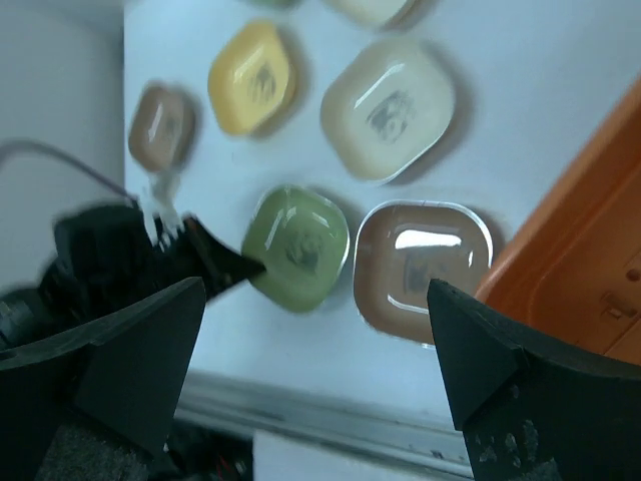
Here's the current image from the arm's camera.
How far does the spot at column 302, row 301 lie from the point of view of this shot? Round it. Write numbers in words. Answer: Fifty-one centimetres
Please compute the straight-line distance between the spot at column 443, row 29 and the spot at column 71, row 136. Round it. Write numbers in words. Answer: Seventy centimetres
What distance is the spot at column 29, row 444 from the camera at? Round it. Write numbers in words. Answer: Seven centimetres
